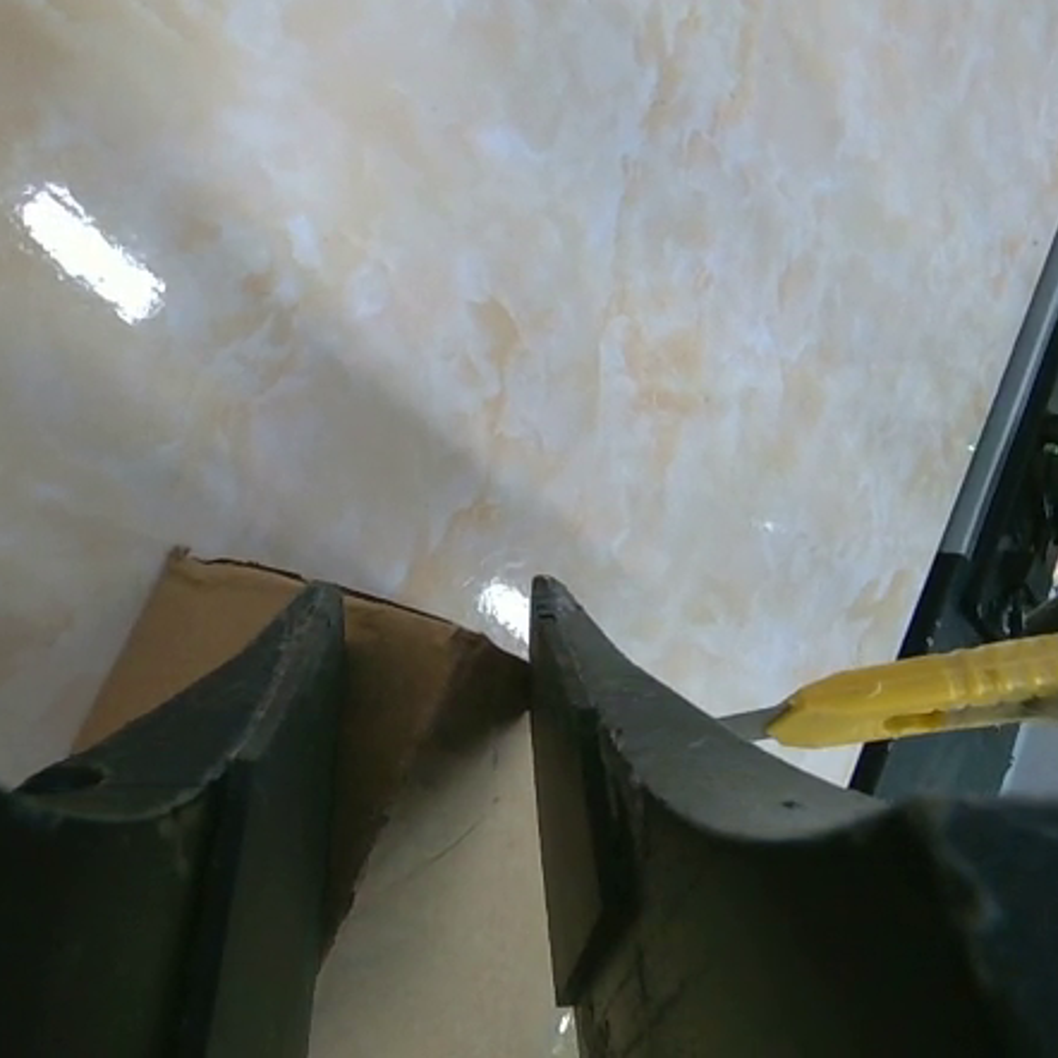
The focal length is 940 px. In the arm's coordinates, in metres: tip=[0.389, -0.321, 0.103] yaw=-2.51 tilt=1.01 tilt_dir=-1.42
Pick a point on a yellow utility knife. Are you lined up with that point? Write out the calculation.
Yellow utility knife: at (1049, 676)
Where the gripper would land, going straight down: (432, 605)
Offset right in the image ≈ 0.070 m
Offset up in the image ≈ -0.011 m
Image right, in the arm's axes = (cos(yaw), sin(yaw)) = (cos(-2.51), sin(-2.51)) = (-0.807, -0.590)
Image up, in the arm's axes = (-sin(yaw), cos(yaw)) = (0.590, -0.807)
Move = offset right · image right + offset up · image up = 0.070 · (-0.807, -0.590) + (-0.011) · (0.590, -0.807) = (-0.063, -0.032) m
Goal = tip + move = (0.389, -0.321) + (-0.063, -0.032) = (0.326, -0.353) m
Distance to move = √((-0.063)² + (-0.032)²) = 0.071 m
Lined up (within 0.02 m)? 0.071 ≥ 0.02, so no
